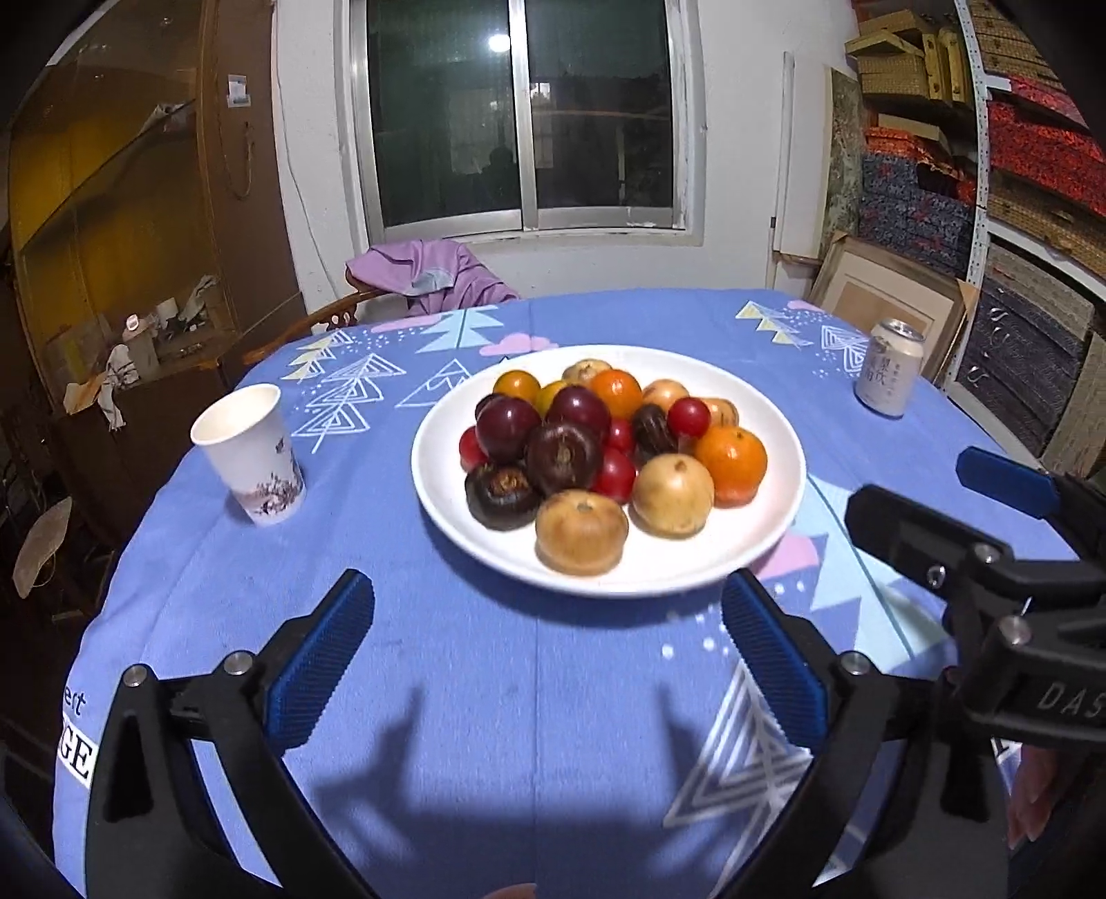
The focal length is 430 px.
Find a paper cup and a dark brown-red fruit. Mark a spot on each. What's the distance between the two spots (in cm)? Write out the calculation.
Paper cup: at (240, 432), depth ~ 21.0 cm
Dark brown-red fruit: at (562, 451), depth ~ 22.8 cm
Difference across the image ~ 19.5 cm
Depth difference = 22.8 - 21.0 = 1.8 cm
Distance = sqrt(difference across the image**2 + depth difference**2) = sqrt(19.5**2 + 1.8**2) = 19.6 cm
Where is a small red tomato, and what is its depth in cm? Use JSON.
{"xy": [689, 416], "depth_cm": 24.9}
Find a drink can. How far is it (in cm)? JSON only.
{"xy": [892, 360], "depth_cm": 30.1}
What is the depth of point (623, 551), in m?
0.224
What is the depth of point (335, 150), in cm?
95.1
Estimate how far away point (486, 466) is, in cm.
25.3
